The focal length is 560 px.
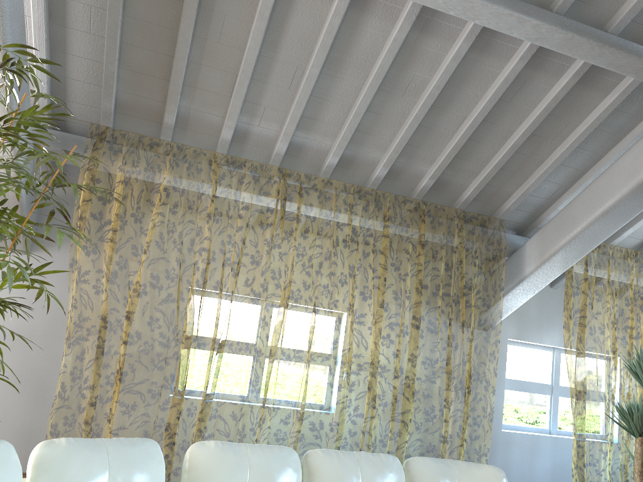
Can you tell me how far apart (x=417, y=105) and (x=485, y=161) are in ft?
2.93

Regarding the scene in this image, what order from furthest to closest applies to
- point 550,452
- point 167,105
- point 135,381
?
1. point 135,381
2. point 550,452
3. point 167,105

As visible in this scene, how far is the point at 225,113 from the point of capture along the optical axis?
4098 mm

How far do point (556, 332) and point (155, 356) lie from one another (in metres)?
6.47

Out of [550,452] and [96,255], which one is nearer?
[550,452]

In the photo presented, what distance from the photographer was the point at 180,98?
3.97m

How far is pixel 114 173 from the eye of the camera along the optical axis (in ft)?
33.3

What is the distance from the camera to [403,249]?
10348 mm

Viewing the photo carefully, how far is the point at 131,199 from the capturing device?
1025 centimetres

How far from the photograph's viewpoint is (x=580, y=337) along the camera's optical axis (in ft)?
48.6

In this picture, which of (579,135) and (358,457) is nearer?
(358,457)

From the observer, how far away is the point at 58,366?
4451 mm

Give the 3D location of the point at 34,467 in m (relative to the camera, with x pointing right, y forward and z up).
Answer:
(-0.95, 1.84, -0.75)

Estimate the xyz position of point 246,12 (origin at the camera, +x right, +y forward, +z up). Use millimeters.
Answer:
(-465, 3449, 1418)

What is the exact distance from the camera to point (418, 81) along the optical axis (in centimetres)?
390

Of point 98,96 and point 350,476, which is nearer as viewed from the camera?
point 350,476

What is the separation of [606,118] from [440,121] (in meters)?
1.25

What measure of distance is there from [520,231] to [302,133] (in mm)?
2436

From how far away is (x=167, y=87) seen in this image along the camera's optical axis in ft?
12.8

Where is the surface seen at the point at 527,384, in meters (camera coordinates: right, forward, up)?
(2.21, 5.97, -1.54)

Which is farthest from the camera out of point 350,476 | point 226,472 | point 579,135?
point 579,135

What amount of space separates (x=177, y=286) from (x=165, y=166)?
223cm

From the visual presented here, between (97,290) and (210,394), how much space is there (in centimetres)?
478
